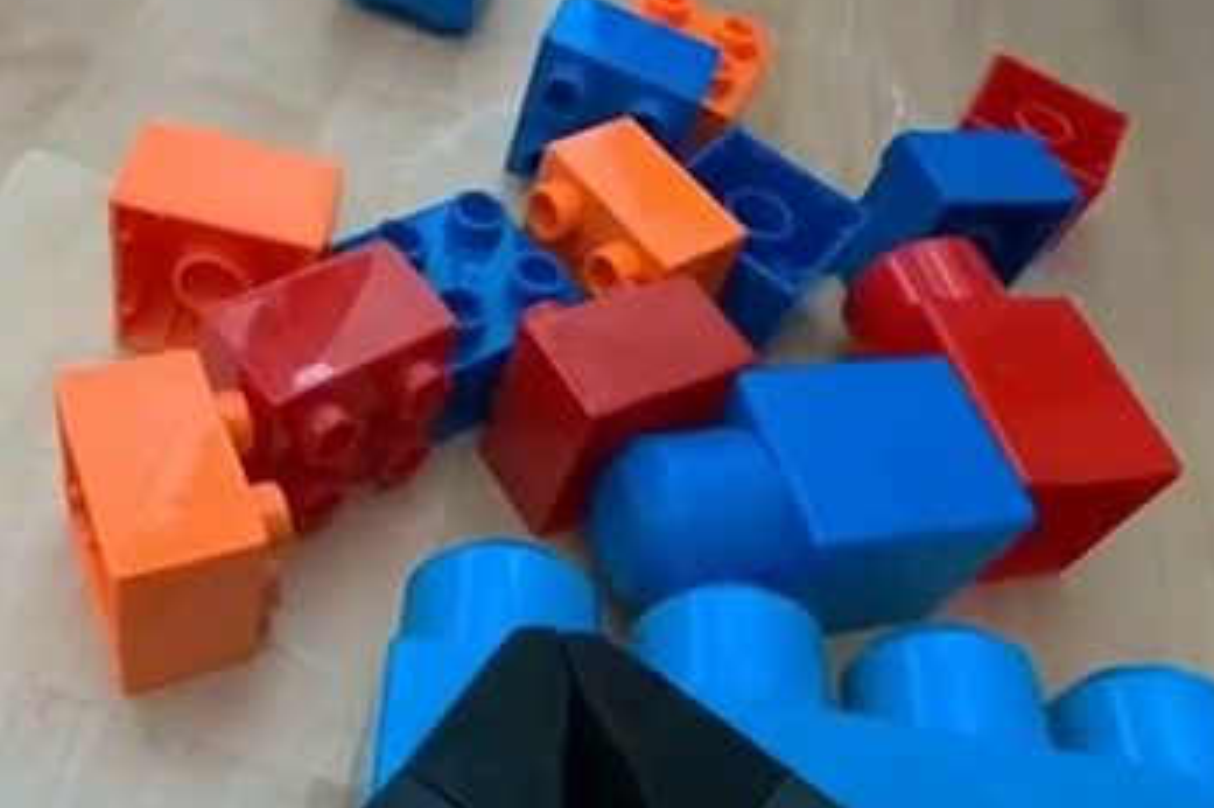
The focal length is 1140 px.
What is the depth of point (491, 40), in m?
0.253
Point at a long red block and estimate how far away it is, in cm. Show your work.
Location: (928, 309)
Opposite edges: (931, 243), (1094, 544)
Size in the image = √((1094 - 931)² + (544 - 243)²) = 342 px
True size ≈ 5.7 cm
Depth = focal length × true size / size in the image = 1140 × 5.7 / 342 = 19.0 cm
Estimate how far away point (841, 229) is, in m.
0.207
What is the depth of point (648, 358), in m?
0.165
